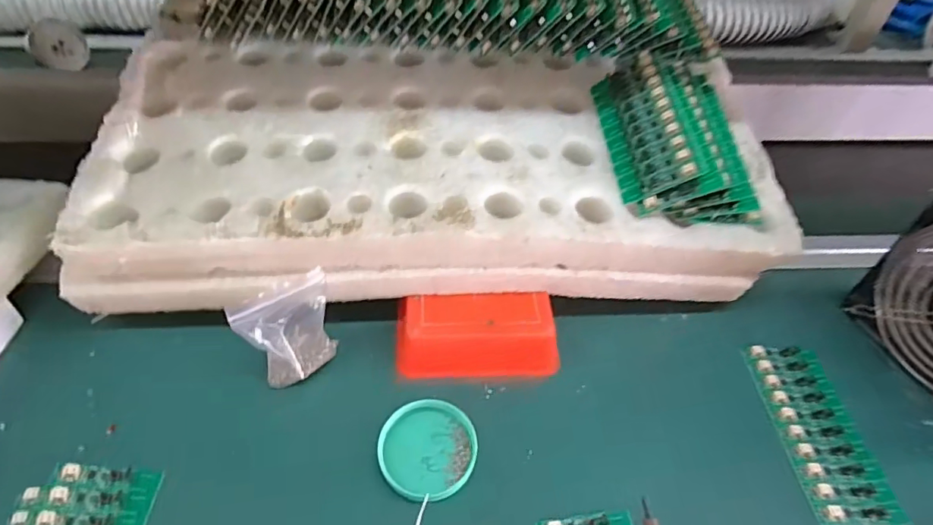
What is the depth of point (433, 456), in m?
0.343
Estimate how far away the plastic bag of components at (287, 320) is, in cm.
36.4
